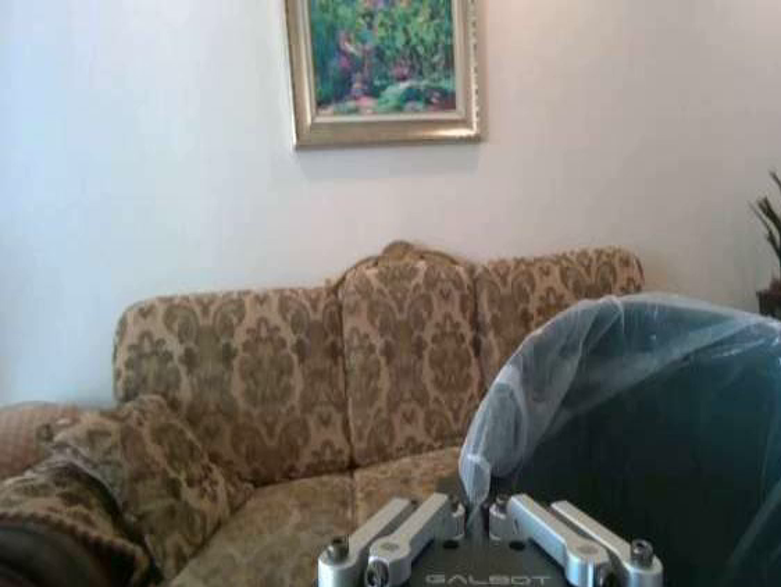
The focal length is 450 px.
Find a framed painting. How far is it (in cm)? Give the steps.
Location: (382, 68)
Endpoints: (292, 74), (476, 66)
Size in the image = √((476 − 292)² + (74 − 66)²) = 184 px
Physical size ≈ 77.7 cm
Distance = focal length × physical size ÷ size in the image = 450 × 77.7 ÷ 184 = 190.0 cm
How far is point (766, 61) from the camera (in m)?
2.38
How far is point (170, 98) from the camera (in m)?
1.73
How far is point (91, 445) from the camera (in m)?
1.09
